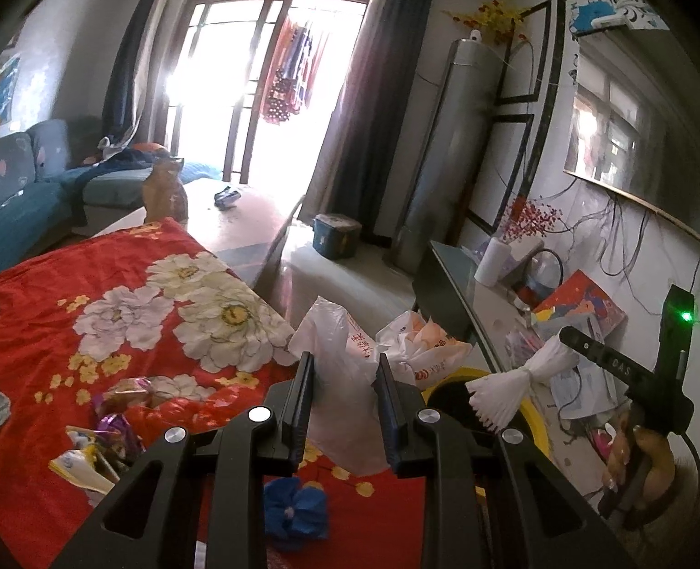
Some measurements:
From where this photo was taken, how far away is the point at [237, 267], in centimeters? 76.6
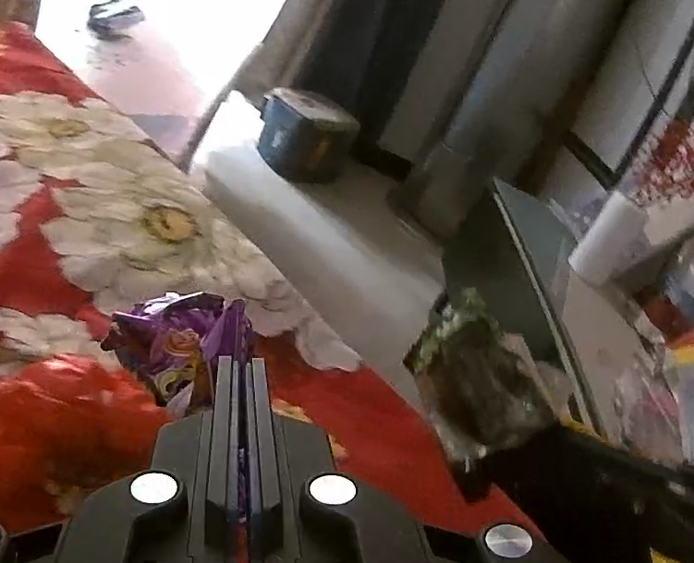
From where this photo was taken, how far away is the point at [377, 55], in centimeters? 199.5
